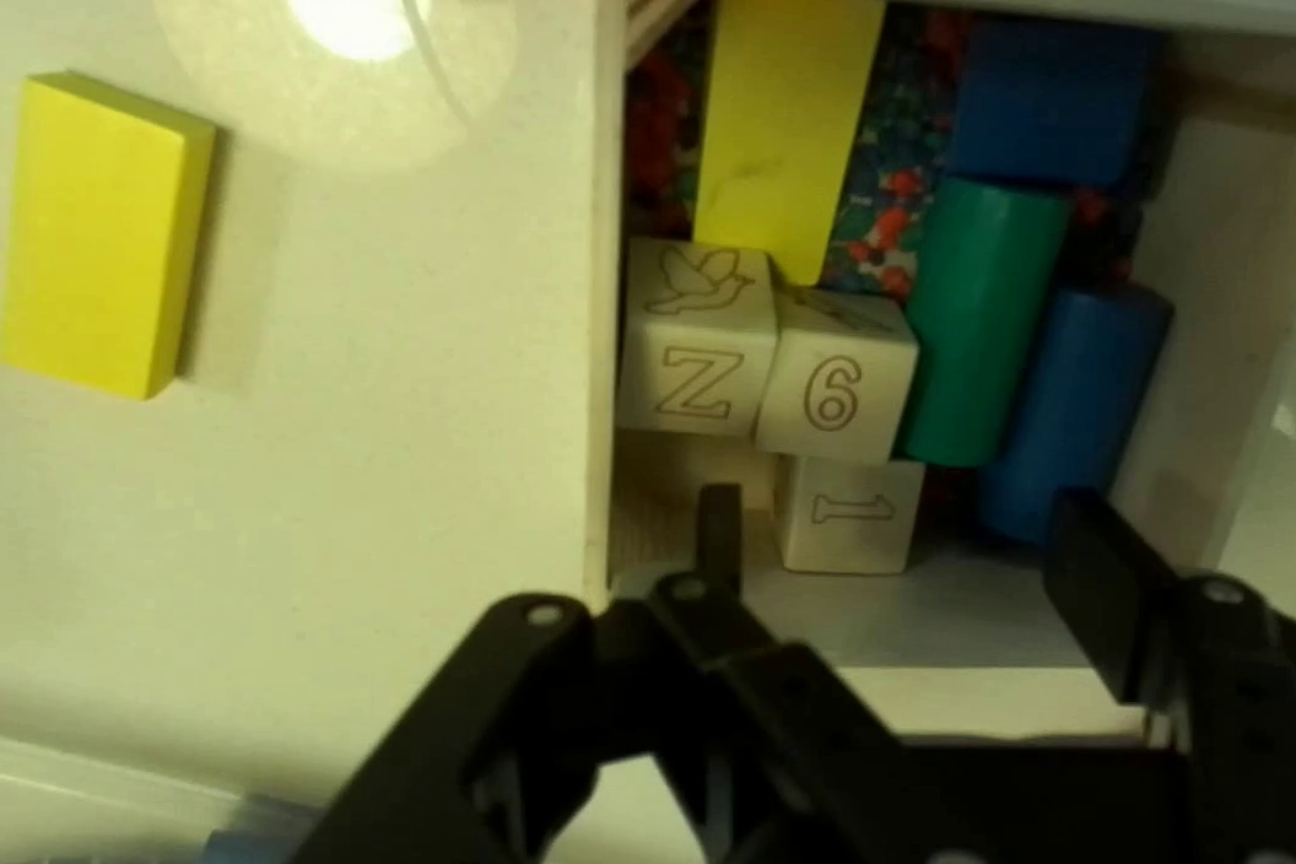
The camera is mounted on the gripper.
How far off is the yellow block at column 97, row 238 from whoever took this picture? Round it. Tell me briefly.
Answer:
Roughly 18 centimetres from the viewpoint.
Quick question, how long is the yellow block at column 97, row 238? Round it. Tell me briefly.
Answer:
Estimated 6 centimetres.
